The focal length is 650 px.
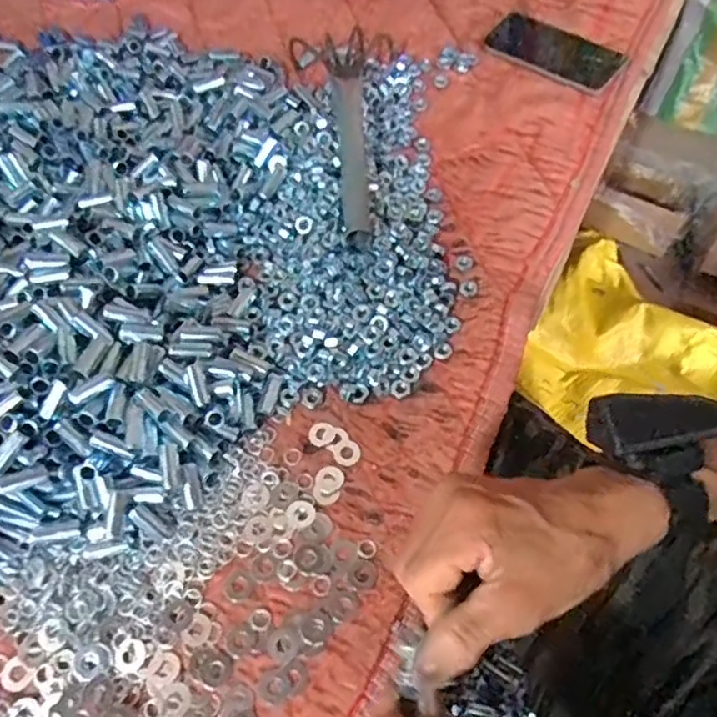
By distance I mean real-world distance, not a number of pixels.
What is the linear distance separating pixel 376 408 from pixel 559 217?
10.57 inches

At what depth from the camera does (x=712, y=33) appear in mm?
881

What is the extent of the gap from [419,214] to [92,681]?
0.47 meters

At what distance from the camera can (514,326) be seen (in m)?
0.57

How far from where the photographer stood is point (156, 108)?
0.68 m

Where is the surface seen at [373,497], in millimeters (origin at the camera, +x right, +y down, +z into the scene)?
(12, 106, 496)

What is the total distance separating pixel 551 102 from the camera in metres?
0.69

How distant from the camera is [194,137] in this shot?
2.119 feet

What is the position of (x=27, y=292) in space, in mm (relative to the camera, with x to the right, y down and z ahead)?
(-264, -53, 519)

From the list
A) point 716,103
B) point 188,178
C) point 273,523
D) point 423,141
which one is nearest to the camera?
point 273,523

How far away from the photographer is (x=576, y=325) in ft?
3.33

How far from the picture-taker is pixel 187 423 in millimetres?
489

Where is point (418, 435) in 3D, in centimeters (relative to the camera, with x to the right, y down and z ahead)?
(4.8, 6.2, 52.0)

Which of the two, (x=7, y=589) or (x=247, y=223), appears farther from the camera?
(x=247, y=223)

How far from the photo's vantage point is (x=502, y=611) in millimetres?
313

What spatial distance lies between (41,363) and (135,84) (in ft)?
1.19

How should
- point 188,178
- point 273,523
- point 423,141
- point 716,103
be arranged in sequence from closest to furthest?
point 273,523 < point 188,178 < point 423,141 < point 716,103

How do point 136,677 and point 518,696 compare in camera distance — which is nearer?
point 136,677

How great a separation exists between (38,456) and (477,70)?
23.07 inches

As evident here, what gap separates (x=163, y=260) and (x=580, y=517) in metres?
0.41

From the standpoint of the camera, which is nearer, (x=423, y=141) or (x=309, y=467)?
(x=309, y=467)

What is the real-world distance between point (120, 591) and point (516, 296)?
1.303ft

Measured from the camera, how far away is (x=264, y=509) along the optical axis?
0.49 metres
